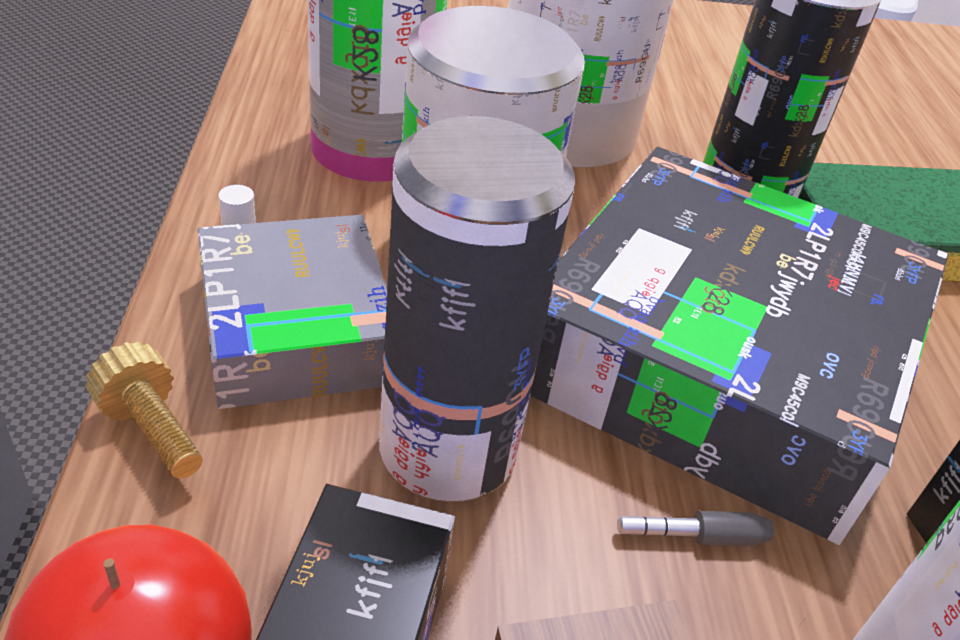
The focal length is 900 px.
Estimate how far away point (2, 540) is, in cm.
106.8
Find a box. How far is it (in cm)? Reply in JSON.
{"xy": [293, 309], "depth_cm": 35.7}
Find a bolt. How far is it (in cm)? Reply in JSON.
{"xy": [141, 396], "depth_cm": 32.8}
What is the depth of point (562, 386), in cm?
36.3
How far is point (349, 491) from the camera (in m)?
0.285
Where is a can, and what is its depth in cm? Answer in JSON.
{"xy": [467, 300], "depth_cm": 26.2}
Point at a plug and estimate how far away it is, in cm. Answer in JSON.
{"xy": [705, 527], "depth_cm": 32.2}
